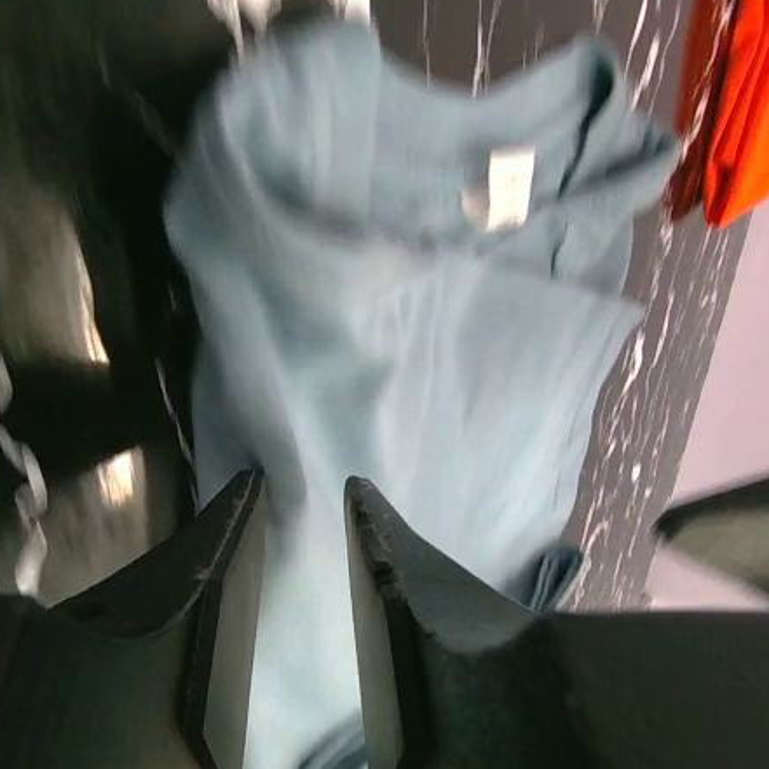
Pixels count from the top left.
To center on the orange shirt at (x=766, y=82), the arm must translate right.
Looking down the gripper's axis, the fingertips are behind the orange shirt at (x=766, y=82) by 32.1cm.
